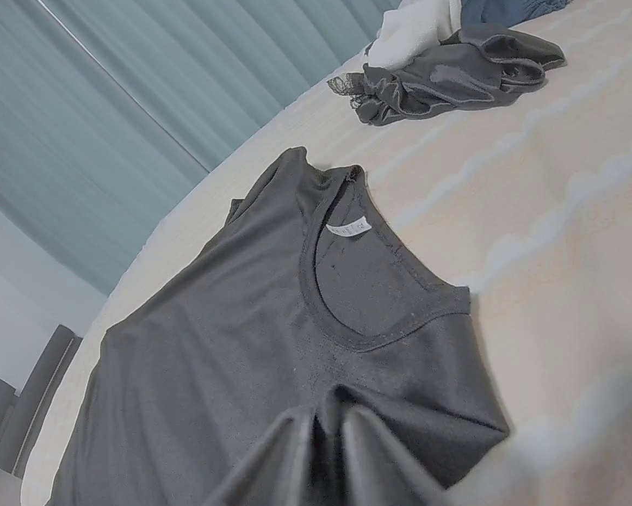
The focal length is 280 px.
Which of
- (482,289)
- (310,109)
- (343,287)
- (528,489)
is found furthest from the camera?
(310,109)

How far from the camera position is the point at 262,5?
45.22 inches

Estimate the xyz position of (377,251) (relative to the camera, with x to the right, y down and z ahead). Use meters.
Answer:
(0.040, -0.001, 0.180)

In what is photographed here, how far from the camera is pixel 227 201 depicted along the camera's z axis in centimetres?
60.1

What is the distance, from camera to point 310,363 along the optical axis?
15.0 centimetres

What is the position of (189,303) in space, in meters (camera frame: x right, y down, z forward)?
(-0.158, 0.062, 0.332)

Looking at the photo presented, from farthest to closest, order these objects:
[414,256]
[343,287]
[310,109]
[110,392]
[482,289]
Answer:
[310,109], [110,392], [343,287], [414,256], [482,289]

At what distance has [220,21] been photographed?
1174 millimetres

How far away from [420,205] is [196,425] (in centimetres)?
22.0

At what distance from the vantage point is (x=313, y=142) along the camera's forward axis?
465 millimetres

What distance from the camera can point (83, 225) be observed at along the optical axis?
1.801 meters

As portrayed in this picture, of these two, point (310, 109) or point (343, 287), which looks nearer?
point (343, 287)

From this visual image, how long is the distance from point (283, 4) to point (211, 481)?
1.735 m

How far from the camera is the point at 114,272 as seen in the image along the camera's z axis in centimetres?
209.8

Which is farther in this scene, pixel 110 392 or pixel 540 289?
pixel 110 392

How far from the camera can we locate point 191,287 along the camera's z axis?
1.183 feet

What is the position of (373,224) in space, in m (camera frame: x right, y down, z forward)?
(0.041, -0.020, 0.198)

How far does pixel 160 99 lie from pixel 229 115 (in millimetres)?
425

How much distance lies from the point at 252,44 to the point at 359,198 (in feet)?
4.956

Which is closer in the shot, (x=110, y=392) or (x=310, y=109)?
(x=110, y=392)

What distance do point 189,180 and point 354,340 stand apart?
71.27 inches

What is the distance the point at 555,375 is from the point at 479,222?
91 millimetres

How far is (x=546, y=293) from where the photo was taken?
0.097 metres
